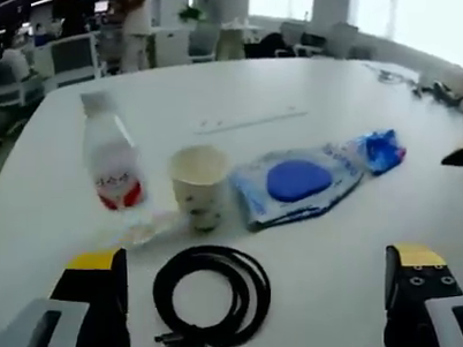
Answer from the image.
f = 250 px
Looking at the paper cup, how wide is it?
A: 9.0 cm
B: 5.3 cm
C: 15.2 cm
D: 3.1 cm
B
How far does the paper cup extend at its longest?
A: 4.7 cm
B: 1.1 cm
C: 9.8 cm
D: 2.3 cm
C
